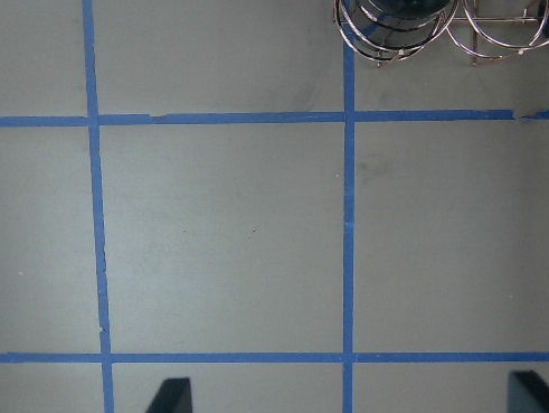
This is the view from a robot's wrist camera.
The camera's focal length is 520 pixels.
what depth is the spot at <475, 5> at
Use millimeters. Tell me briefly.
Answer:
The distance between the lens and the spot at <475, 5> is 455 millimeters.
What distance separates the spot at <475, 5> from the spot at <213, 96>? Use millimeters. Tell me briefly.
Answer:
The spot at <475, 5> and the spot at <213, 96> are 257 millimeters apart.
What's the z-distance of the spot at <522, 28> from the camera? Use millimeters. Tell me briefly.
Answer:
Measured from the camera, the spot at <522, 28> is 455 millimeters away.
